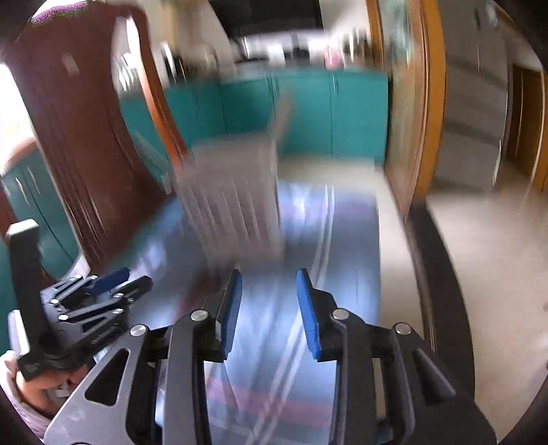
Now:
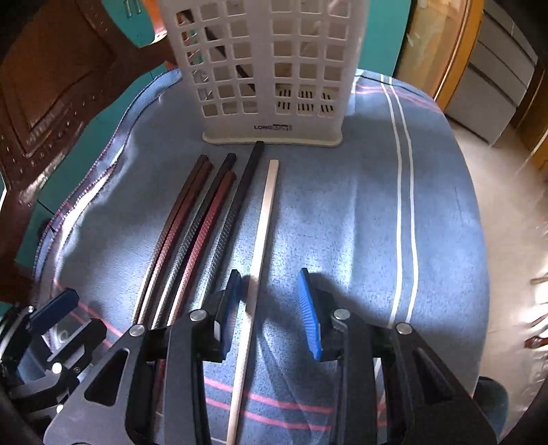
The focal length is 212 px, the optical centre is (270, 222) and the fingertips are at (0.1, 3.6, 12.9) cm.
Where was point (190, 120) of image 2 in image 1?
[197, 242]
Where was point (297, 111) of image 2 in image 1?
[248, 240]
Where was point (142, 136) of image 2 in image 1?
[169, 247]
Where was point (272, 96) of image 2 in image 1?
[233, 233]
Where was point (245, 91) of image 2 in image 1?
[219, 231]
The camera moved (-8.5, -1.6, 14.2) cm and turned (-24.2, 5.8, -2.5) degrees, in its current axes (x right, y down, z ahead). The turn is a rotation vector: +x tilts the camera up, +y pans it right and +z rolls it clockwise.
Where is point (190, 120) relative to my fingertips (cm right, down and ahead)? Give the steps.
Same point in image 1: (197, 242)
Lens distortion: too large to triangulate
Depth by eye ≈ 20.2 cm
Right of the camera ≈ -8.9 cm
Down from the camera ≈ -11.3 cm
Offset = (right, down, depth) - fingertips = (-8.9, -11.3, 20.2) - (0.1, 3.6, 12.9) = (-9.0, -14.9, 7.3) cm
Is that point where the fingertips would close? no
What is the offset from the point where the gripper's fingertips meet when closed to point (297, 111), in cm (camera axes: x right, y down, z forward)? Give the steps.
Same point in image 1: (248, 240)
Lens distortion: large, but it mostly cancels out here
Without the rotation = (248, 240) rotated by (24.2, -5.8, 2.5) degrees = (225, 145)
Parallax in x = 225 - 297 = -72 px
Pixels from centre = 225 - 270 = -45 px
Depth = (focal length × move right - pixels from centre × move ahead) / parallax = (212 × (-8.5) - (-45) × 14.2) / (-72) = (-1802 - (-639)) / (-72) = -1163 / (-72) = 16.2 cm
Right of the camera ≈ 2.2 cm
Down from the camera ≈ -9.5 cm
Offset = (right, down, depth) - fingertips = (2.2, -9.5, 16.2) - (0.1, 3.6, 12.9) = (2.1, -13.1, 3.3) cm
Is that point where the fingertips would close? no
